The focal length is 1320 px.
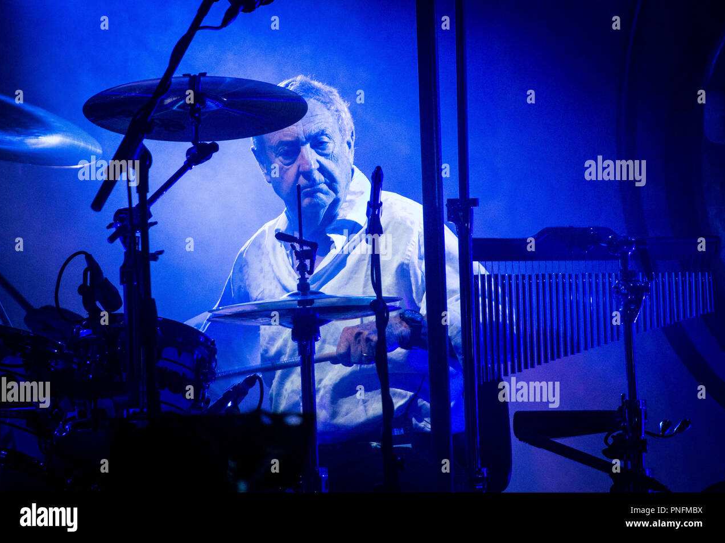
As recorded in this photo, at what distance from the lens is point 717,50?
719cm

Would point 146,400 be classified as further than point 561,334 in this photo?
No

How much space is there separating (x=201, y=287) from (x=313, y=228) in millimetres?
664

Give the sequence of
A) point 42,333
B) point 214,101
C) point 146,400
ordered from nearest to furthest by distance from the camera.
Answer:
point 146,400
point 214,101
point 42,333

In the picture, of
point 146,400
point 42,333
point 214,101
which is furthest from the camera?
point 42,333

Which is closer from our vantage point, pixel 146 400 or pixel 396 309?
pixel 146 400

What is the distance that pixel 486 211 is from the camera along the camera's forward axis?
7.00m

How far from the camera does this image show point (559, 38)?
7165mm

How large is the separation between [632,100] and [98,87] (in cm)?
286

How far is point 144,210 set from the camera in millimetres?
4019

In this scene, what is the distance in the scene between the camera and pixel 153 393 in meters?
3.93

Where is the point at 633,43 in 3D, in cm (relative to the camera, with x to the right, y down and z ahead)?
(147, -124, 714)

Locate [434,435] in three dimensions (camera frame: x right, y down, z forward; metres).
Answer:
(0.29, 0.66, 5.26)

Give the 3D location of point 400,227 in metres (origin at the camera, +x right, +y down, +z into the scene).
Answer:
(0.19, -0.22, 6.65)

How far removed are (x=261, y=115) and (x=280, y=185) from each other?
1419 millimetres

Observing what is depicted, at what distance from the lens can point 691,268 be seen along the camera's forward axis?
227 inches

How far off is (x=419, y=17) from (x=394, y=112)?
1.28 meters

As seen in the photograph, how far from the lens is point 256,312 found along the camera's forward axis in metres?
4.93

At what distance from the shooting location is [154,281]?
685cm

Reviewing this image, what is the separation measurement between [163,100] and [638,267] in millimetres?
2200

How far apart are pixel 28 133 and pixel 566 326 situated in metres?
2.68

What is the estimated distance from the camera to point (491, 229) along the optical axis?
6997mm
